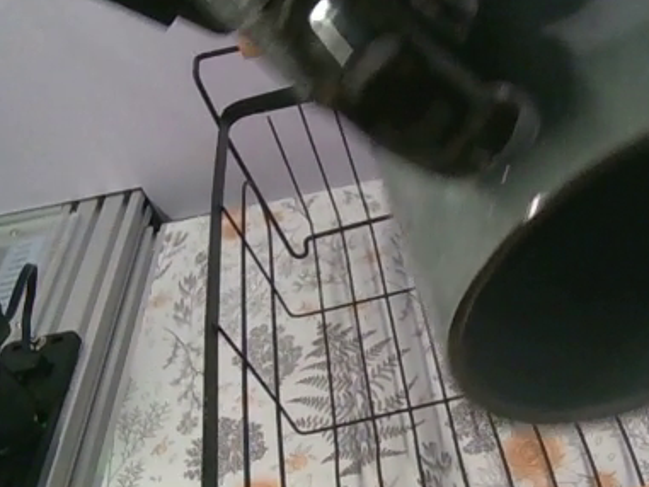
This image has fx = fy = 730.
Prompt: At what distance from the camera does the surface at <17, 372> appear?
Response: About 66.3 cm.

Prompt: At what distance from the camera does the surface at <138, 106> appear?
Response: About 79.4 cm.

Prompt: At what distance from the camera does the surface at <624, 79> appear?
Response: About 9.9 cm.

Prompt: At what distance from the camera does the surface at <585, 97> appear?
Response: About 10.1 cm.

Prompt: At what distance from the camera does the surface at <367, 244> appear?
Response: About 68.7 cm.

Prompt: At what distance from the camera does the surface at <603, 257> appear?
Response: About 16.3 cm.

